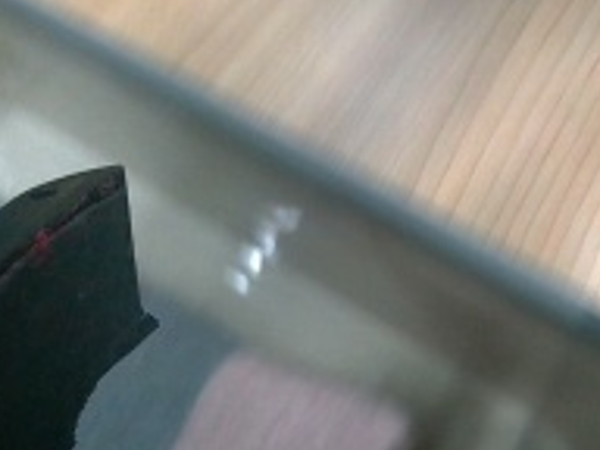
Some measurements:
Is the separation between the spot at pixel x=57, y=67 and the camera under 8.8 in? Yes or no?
Yes.

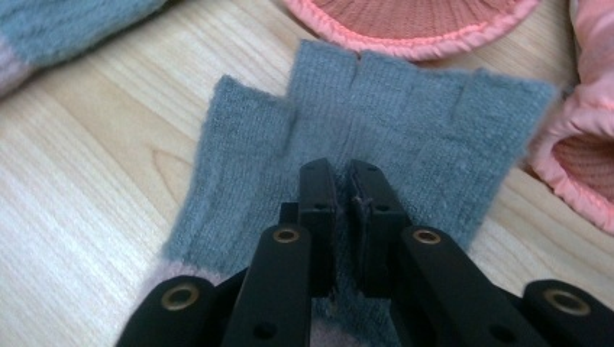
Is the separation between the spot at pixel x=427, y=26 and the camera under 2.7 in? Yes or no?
No.

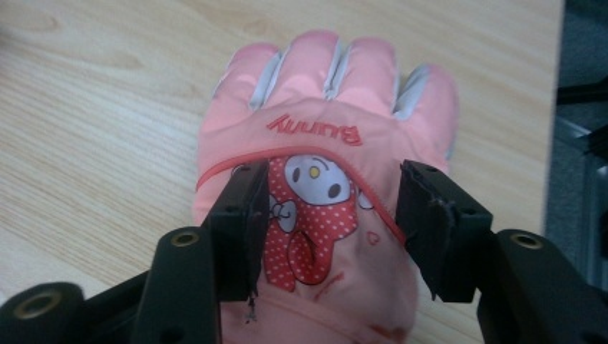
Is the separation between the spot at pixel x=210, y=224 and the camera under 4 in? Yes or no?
Yes.

